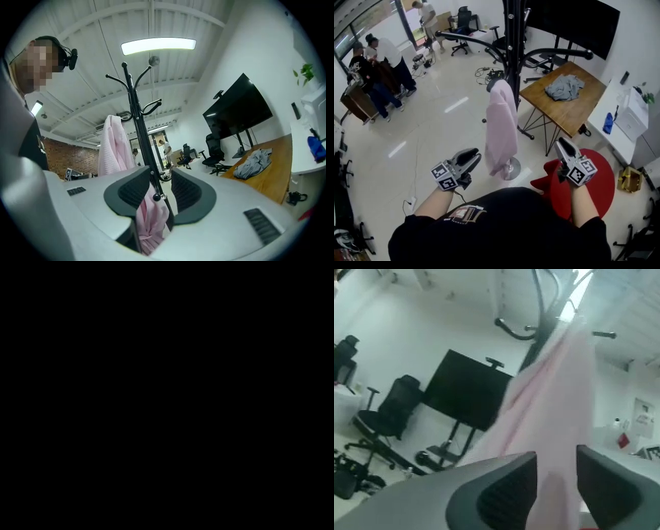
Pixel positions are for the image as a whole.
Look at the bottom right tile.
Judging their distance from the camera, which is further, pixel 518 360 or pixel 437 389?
pixel 518 360

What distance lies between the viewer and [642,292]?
78.5 cm

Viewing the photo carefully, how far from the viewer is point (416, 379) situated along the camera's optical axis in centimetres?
228.2

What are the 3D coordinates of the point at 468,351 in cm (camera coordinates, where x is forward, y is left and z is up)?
(239.1, 46.1, 71.9)

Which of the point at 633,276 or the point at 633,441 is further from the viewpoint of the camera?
the point at 633,441

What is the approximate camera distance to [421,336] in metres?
2.53

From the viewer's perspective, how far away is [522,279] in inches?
66.30

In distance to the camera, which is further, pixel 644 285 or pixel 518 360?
pixel 518 360

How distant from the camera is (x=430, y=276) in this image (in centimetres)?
247.0

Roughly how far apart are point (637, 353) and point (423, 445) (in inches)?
138.23

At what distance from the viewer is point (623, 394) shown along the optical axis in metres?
1.93

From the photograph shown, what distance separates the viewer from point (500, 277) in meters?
1.79

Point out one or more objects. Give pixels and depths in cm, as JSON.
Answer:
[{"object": "wall sheets", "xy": [644, 419], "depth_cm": 163.3}]

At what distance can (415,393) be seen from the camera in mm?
2220

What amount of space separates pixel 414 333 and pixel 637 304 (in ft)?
11.16

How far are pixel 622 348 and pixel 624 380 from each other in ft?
1.92

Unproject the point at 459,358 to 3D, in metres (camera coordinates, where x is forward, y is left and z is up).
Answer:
(1.871, 0.463, 0.471)

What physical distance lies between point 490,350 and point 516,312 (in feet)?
2.61
